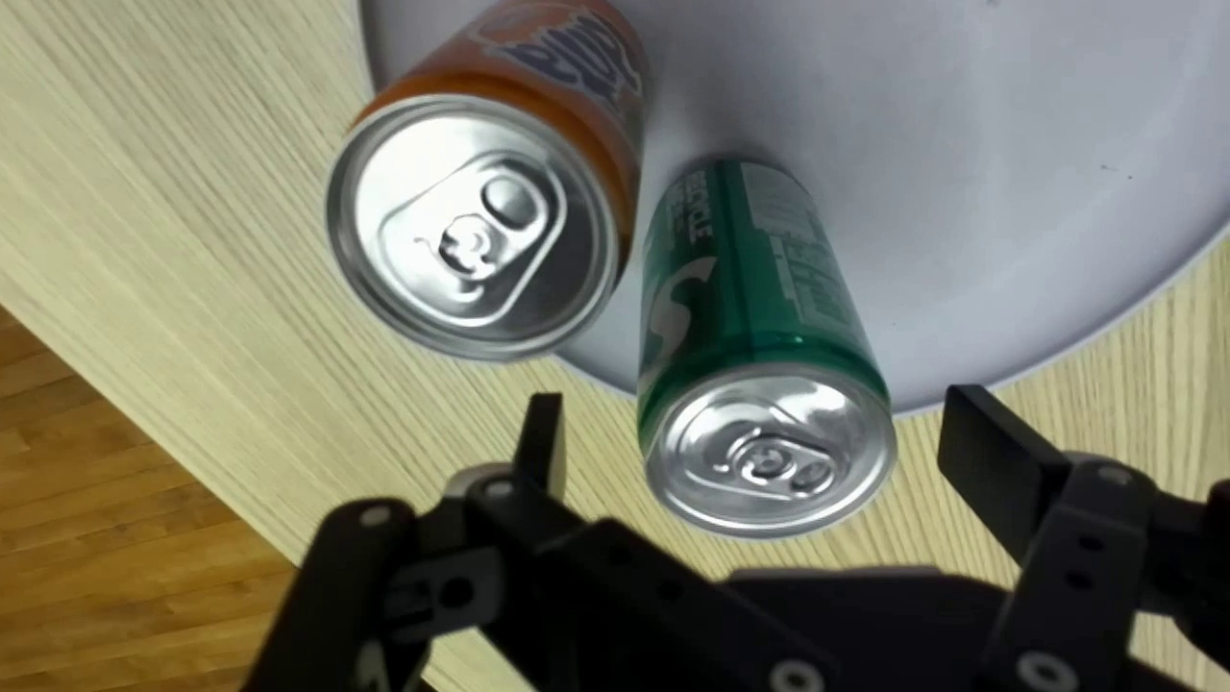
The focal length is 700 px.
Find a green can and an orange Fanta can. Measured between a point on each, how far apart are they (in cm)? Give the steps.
Green can: pixel (754, 279), depth: about 15.9 cm
Orange Fanta can: pixel (578, 68), depth: about 13.7 cm
Gap across the image: about 5.5 cm
Depth gap = 15.9 - 13.7 = 2.2 cm
Total distance = sqrt(gap across the image^2 + depth gap^2) = sqrt(5.5^2 + 2.2^2) = 5.9 cm
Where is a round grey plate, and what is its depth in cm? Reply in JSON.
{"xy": [981, 182], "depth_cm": 22.0}
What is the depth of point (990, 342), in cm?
24.7
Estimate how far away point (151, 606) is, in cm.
164.1
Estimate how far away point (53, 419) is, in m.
1.306
